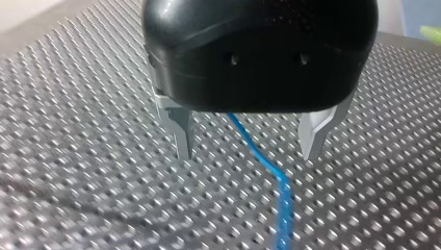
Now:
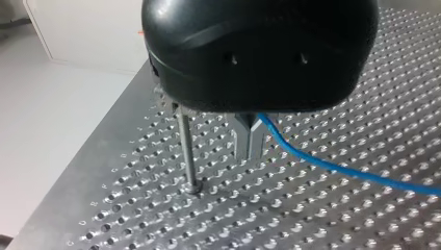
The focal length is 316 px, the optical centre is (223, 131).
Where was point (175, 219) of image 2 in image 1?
out of view
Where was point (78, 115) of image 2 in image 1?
out of view
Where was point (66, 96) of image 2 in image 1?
out of view
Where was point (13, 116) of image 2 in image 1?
out of view
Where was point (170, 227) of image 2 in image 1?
out of view
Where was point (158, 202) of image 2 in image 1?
out of view
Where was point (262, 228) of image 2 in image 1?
out of view
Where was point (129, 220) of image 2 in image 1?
out of view
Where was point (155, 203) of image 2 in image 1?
out of view
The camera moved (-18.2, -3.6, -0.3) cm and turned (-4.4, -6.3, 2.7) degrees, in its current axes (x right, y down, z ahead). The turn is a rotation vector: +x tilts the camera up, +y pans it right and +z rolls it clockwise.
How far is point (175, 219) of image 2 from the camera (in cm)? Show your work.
In image 1: out of view, so can't triangulate
Depth by eye ~ 28.3 cm
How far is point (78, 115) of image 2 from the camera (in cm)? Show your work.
In image 1: out of view, so can't triangulate
Depth by eye ~ 140.6 cm
